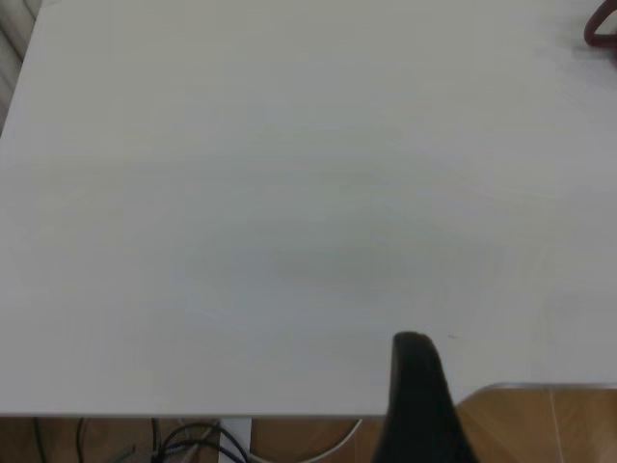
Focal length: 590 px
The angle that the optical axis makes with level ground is 63°.
